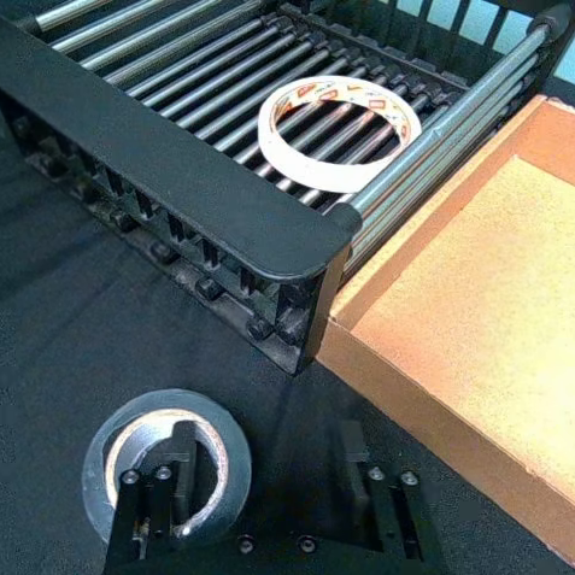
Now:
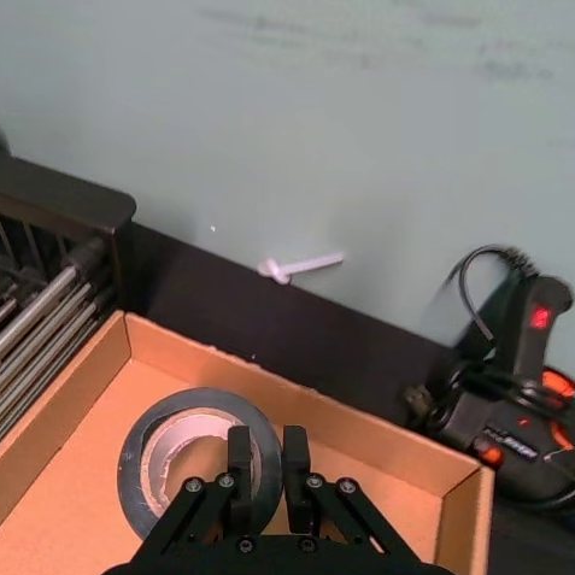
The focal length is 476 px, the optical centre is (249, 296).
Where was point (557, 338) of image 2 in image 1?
out of view
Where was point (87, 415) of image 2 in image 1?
[480, 190]
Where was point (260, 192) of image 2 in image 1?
out of view
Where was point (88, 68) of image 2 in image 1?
out of view
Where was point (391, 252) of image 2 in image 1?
out of view
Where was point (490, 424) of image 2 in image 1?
out of view
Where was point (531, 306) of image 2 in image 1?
out of view
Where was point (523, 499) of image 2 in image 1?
out of view
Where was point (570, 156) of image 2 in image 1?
out of view
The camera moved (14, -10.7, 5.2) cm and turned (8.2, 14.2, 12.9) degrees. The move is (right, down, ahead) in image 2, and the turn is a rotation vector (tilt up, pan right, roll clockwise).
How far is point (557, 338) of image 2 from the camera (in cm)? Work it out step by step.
In image 1: out of view, so can't triangulate
Depth ≈ 28.2 cm
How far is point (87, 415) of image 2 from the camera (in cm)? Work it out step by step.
In image 1: (480, 190)
Lens distortion: small
Without the rotation = (480, 190) rotated by (-8.2, -14.2, -12.9) degrees = (326, 234)
Parallax in x = 326 - 87 = 239 px
Pixels from centre = 326 - 249 = 77 px
Depth = (focal length · move right - pixels from centre · move ahead) / parallax = (476 · 14 - 77 · 5.2) / 239 = (6664 - 400.4) / 239 = 6263.6 / 239 = 26.2 cm
